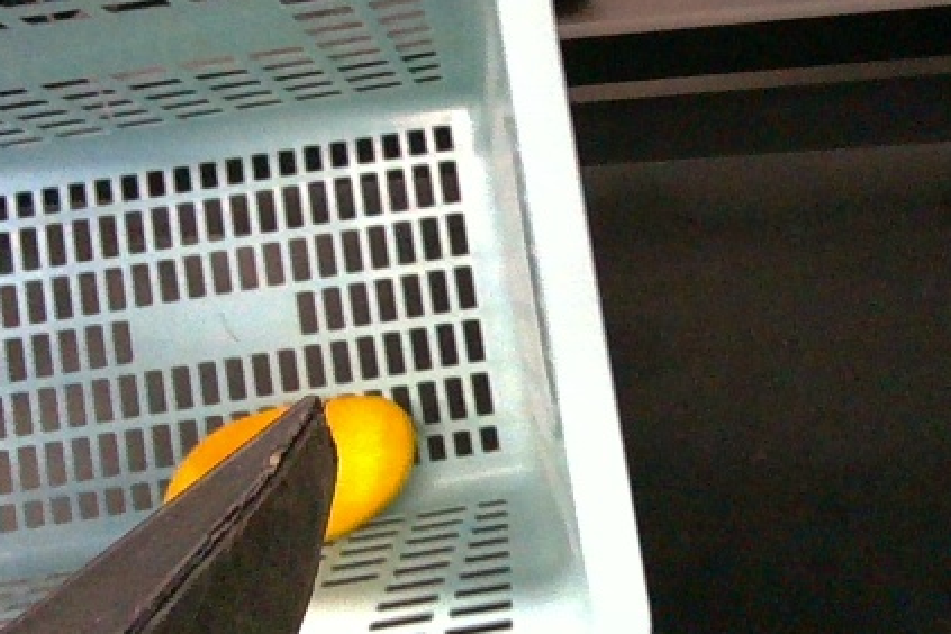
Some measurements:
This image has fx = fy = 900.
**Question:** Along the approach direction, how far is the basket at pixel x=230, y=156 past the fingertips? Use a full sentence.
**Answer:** Only counting the approach direction, the basket at pixel x=230, y=156 is forward of the fingertip plane by 33.9 centimetres.

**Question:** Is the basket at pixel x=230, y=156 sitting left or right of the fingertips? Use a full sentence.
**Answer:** To reach the basket at pixel x=230, y=156, the hand has to go left.

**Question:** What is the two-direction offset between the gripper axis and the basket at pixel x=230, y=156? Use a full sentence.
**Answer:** In the gripper's frame, pointing the fingers straight at the basket at pixel x=230, y=156 calls for a shift of 20.2 centimetres to the left and 13.4 centimetres down.

